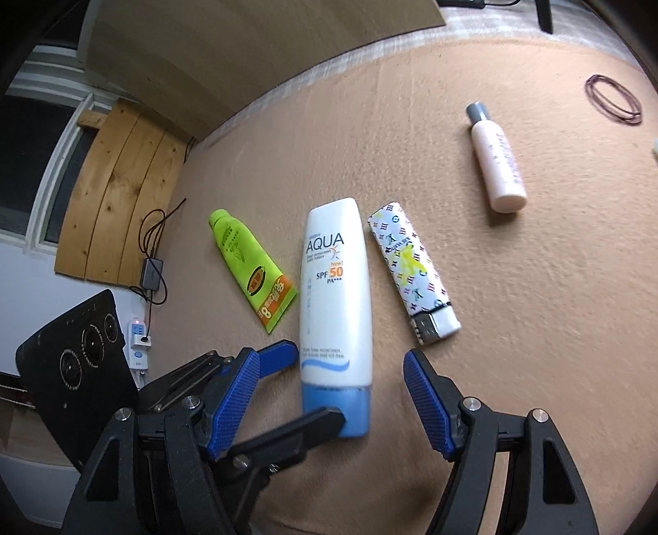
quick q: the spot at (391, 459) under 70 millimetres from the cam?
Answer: No
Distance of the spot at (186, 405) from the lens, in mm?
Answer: 68 millimetres or so.
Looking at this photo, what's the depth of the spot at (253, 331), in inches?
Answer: Around 8.3 inches.
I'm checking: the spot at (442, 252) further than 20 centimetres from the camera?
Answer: No
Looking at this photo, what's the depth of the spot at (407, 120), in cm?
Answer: About 14.7 centimetres from the camera.
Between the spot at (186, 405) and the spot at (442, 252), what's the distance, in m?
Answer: They're about 0.133 metres apart.
